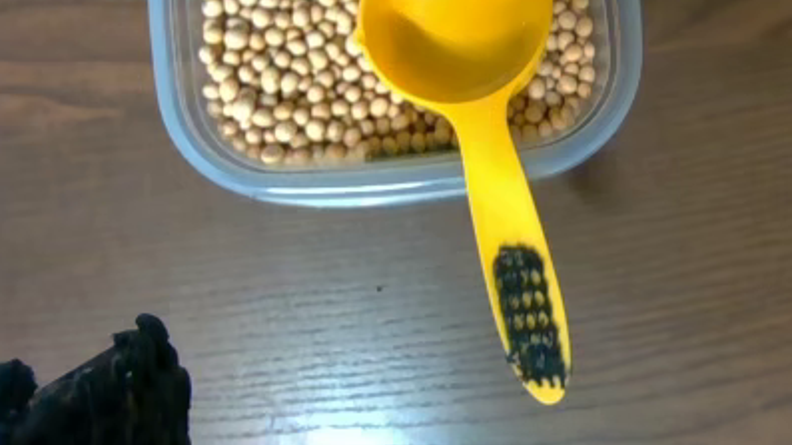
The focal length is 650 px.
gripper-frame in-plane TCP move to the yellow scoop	10 mm to the left and 17 mm up
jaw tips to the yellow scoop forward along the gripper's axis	153 mm
